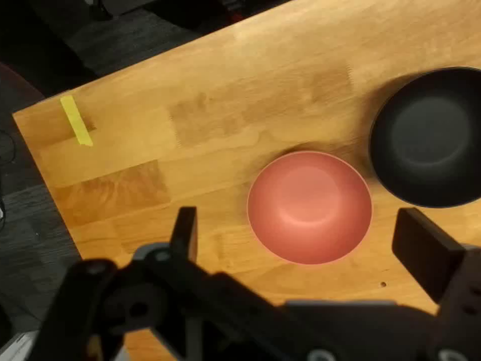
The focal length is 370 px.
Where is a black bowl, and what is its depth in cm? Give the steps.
Pixel: (449, 133)
Opposite edges: (418, 77), (478, 197)
Size in the image = √((478 − 418)² + (197 − 77)²) = 134 px
Actual size ≈ 16.9 cm
Depth = focal length × actual size / size in the image = 370 × 16.9 / 134 = 46.7 cm
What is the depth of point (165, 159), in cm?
60.5
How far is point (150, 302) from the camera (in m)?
0.114
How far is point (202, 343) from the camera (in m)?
0.099
